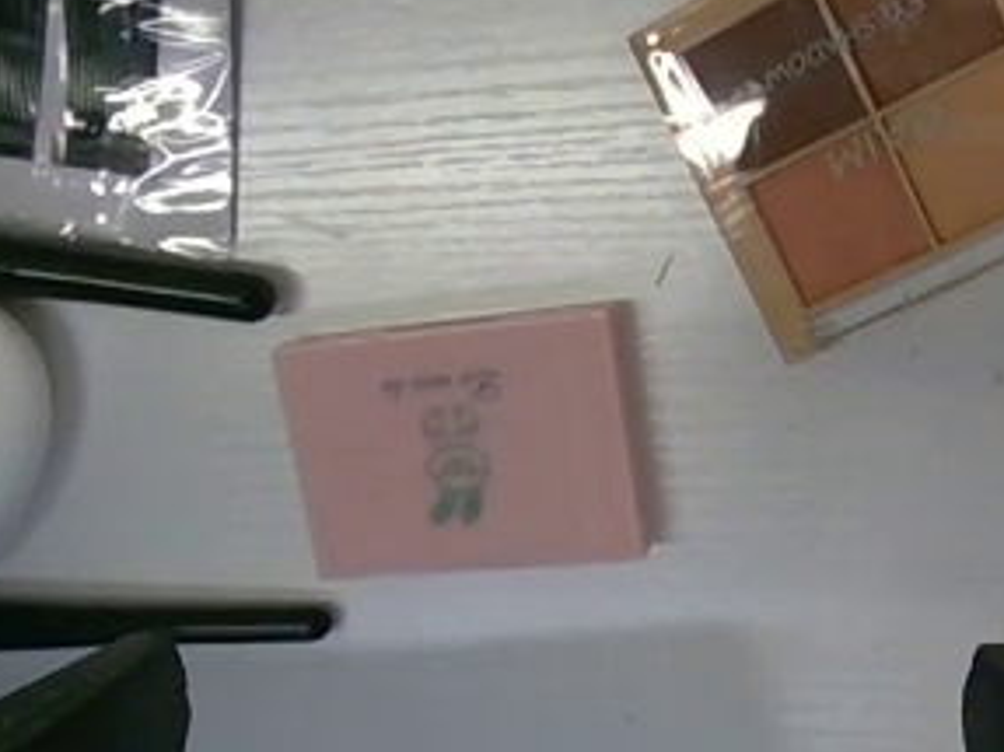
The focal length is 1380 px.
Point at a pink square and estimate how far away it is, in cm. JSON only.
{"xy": [470, 442], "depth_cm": 28.0}
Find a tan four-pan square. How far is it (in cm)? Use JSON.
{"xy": [883, 110], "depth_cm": 24.5}
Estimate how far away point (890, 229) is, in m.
0.251
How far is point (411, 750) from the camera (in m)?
0.316
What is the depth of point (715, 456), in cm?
27.7
